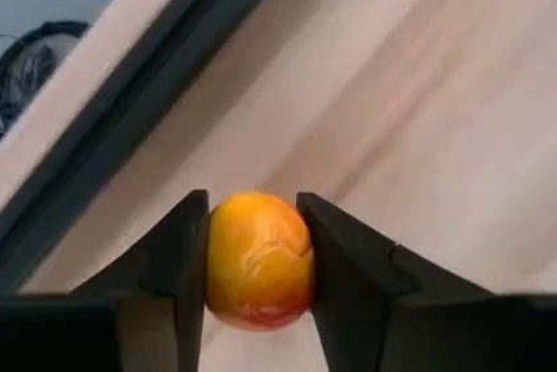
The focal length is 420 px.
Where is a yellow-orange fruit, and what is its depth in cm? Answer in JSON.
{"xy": [258, 257], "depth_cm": 8.5}
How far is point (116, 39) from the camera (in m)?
0.129
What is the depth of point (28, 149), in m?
0.134
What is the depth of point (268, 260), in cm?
8.5
